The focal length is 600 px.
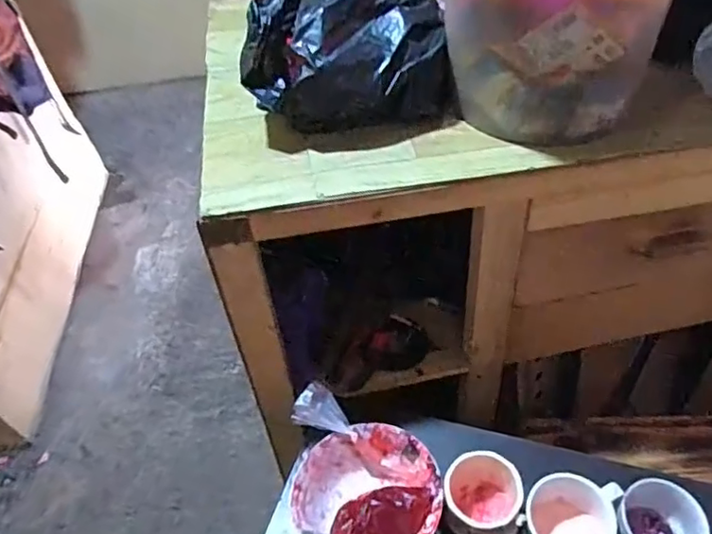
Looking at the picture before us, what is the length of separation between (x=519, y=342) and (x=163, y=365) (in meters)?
1.303

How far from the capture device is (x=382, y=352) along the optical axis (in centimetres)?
84.0

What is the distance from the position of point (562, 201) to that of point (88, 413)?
1.510 meters

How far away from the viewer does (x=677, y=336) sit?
100.3cm

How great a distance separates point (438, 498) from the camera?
612mm

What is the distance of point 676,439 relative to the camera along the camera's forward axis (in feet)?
2.592

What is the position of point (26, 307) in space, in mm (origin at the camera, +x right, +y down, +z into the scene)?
(-923, 113, 1799)

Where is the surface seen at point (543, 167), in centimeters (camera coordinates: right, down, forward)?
(19.4, -10.2, 59.6)

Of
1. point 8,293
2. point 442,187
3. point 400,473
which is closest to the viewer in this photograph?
point 442,187

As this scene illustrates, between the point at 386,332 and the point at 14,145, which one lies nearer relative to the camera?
the point at 386,332

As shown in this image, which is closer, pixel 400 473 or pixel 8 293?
pixel 400 473

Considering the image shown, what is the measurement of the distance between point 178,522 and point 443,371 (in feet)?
3.140

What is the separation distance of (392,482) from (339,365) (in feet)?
0.684

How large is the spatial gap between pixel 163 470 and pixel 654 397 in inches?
46.28

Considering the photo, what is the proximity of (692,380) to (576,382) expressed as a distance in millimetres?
244

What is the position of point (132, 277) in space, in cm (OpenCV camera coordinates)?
(-72.7, 3.2, 205.9)

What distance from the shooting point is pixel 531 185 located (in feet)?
1.992

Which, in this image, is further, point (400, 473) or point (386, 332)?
point (386, 332)

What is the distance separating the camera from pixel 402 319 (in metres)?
0.839

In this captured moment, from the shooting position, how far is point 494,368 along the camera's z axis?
2.747 feet

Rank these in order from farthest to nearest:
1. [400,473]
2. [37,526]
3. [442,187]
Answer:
[37,526] > [400,473] > [442,187]

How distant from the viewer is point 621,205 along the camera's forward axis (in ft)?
2.187

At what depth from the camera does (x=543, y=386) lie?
3.184 ft
